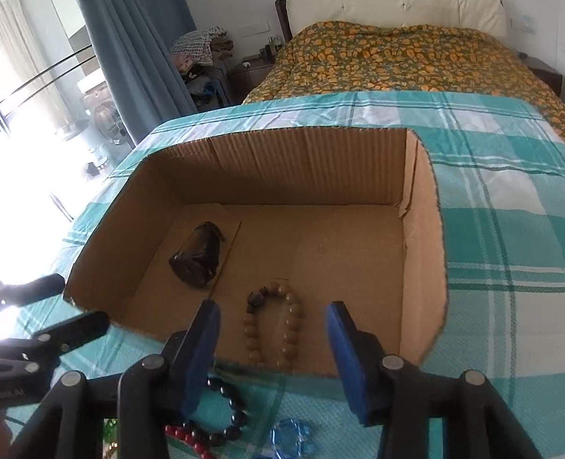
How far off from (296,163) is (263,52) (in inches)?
90.08

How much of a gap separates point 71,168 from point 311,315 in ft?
10.35

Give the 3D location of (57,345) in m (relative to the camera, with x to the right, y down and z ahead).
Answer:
(-0.120, 0.063, 0.109)

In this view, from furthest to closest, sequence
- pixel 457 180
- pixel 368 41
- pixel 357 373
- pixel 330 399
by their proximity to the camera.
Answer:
pixel 368 41 > pixel 457 180 > pixel 330 399 > pixel 357 373

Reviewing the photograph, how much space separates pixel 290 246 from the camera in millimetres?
279

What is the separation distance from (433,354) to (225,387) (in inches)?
6.25

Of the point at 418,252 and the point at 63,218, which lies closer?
the point at 418,252

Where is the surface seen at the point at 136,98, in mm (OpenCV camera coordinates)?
(-878, -798, 1446)

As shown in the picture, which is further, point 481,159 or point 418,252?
point 481,159

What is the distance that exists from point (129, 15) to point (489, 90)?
2.03 metres

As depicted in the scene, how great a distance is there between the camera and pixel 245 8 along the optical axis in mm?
1817

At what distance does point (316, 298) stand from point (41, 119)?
318.6 cm

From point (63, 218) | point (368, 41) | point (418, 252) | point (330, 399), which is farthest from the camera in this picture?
point (368, 41)

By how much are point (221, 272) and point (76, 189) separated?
305.5 cm

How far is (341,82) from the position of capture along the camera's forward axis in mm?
1307

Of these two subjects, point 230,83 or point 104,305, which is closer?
point 104,305

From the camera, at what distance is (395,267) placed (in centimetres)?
23.3

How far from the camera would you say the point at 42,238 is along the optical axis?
6.392ft

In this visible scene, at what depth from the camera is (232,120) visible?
0.55 meters

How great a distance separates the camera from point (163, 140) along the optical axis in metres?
0.58

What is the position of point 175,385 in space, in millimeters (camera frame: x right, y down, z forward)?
(-30, 44, 68)

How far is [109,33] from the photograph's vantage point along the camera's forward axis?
113.7 centimetres

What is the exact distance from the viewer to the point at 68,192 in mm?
2360
